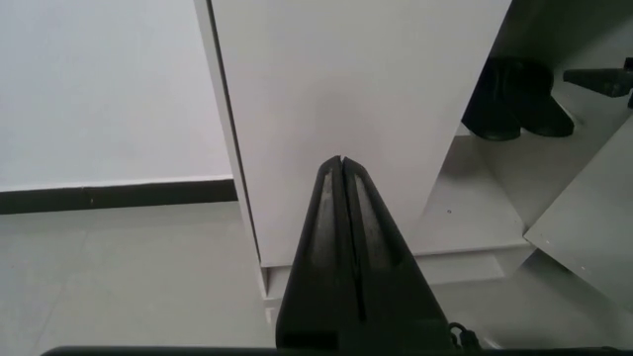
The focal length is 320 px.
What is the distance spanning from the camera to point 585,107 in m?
0.425

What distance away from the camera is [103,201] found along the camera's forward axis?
664 mm

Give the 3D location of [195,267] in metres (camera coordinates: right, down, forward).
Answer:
(-0.225, 0.164, 0.616)

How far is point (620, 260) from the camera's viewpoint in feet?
1.307

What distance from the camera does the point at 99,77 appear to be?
0.506 meters

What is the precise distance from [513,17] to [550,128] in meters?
0.203

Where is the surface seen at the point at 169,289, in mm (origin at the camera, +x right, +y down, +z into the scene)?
(-263, 197, 590)

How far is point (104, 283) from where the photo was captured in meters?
0.594

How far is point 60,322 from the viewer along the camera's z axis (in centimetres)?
55.2

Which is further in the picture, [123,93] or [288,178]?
[123,93]

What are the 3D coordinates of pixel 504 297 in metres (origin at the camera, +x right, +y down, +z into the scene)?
(0.364, 0.218, 0.601)

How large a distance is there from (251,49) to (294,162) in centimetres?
12.3

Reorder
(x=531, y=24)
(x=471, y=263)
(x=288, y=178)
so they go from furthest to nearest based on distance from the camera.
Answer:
(x=471, y=263), (x=531, y=24), (x=288, y=178)

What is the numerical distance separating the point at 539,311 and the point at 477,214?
0.737 feet

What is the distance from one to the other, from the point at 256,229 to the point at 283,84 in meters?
0.202

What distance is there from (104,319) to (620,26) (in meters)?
0.863

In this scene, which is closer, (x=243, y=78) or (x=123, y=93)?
(x=243, y=78)

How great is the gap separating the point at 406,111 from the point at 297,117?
105mm

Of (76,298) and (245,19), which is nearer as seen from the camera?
(245,19)

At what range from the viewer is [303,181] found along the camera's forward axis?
356 millimetres

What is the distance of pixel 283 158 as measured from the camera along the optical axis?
1.082 ft

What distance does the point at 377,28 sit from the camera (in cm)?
24.7

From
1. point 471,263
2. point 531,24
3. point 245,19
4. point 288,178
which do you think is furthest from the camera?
point 471,263
